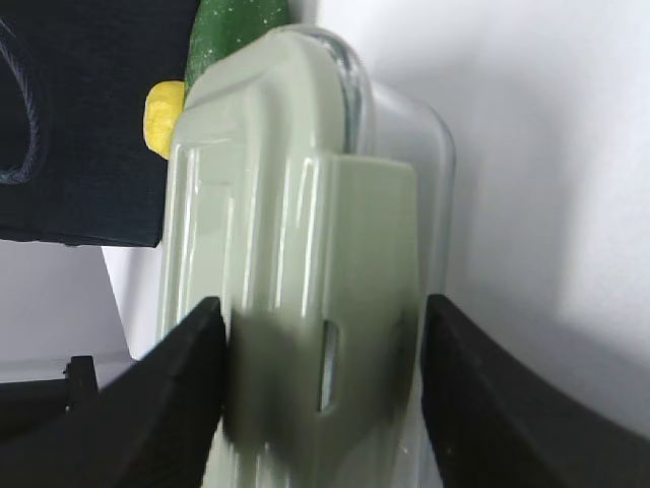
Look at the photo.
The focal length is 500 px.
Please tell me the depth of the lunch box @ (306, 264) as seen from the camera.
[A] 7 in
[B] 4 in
[B] 4 in
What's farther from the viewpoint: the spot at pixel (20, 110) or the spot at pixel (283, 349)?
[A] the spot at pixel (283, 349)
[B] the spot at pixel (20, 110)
[B] the spot at pixel (20, 110)
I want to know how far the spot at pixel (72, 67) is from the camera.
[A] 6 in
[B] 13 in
[B] 13 in
